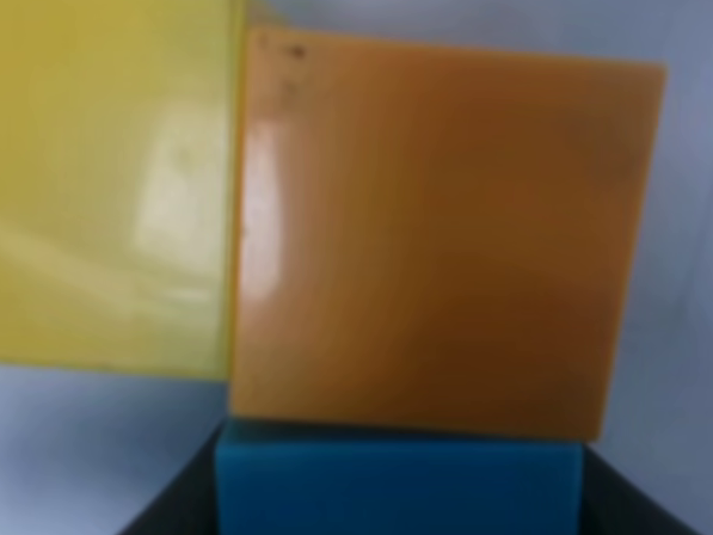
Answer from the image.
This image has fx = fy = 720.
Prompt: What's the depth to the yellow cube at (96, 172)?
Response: 3.1 in

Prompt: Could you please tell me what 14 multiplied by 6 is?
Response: It is 84.

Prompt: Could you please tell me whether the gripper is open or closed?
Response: It appears to be closed around a blue block.

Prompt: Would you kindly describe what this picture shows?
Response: It is a blurry close-up of yellow, orange and blue blocks over a greyish surface, with dark gripper fingers on either side of the blue one.

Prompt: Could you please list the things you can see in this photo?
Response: A yellow block, an orange block, a blue block and dark gripper fingers.

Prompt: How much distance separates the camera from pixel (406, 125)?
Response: 2.9 in

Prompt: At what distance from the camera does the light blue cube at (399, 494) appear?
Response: 3.3 in

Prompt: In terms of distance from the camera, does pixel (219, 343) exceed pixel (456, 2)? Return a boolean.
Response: false

